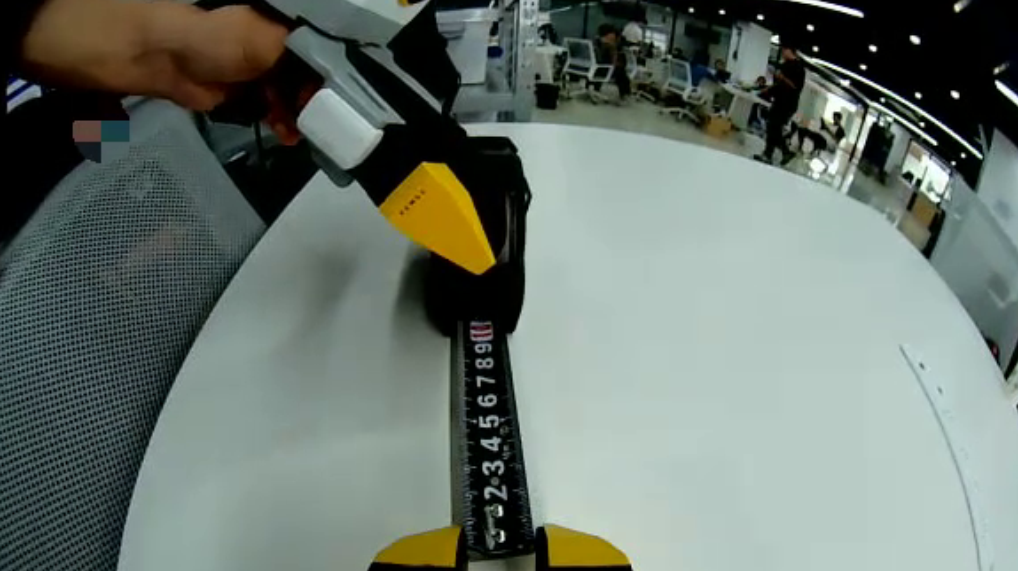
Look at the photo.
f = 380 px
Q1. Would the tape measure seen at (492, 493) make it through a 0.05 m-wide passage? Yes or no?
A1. Yes.

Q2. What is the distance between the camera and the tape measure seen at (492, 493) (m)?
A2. 0.119 m.

